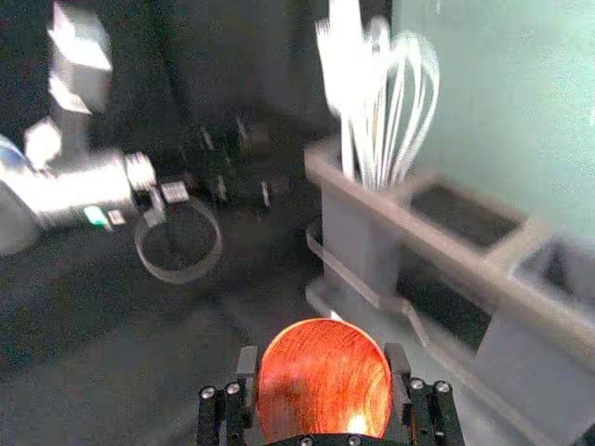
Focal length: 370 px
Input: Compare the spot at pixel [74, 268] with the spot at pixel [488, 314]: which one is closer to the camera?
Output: the spot at pixel [488, 314]
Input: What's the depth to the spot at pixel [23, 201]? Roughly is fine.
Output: ~30 centimetres
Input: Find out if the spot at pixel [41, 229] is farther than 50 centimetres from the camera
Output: no
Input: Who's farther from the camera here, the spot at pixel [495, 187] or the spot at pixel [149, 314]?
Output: the spot at pixel [495, 187]
